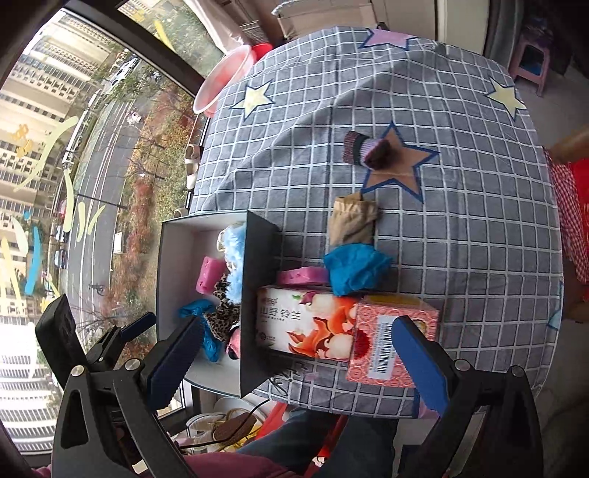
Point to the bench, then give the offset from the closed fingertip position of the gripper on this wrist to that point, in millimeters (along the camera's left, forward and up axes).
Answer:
(460,221), offset (-258, 161, 85)

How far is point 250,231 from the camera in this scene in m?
0.320

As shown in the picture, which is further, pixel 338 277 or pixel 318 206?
pixel 318 206

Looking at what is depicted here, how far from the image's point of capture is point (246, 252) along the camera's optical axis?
31.0 centimetres

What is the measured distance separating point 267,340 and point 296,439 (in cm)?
31.2

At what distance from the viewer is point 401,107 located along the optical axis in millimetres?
340

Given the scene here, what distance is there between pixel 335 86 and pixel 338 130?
11.3 centimetres

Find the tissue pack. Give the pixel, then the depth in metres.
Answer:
[295,324], 0.301 metres

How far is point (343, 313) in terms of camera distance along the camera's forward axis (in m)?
0.281

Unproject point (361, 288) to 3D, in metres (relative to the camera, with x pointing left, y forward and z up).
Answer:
(-0.080, 0.272, -0.046)

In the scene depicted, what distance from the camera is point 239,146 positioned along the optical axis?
456mm

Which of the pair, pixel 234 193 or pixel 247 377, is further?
pixel 234 193

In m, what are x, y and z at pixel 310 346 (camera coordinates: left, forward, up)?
(-0.018, 0.291, -0.129)

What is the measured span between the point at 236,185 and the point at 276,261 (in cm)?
17.9

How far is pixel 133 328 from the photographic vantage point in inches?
8.52

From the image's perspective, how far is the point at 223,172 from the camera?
18.14 inches

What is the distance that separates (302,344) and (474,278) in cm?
28.2

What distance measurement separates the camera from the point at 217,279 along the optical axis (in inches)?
16.01

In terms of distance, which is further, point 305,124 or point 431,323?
point 305,124
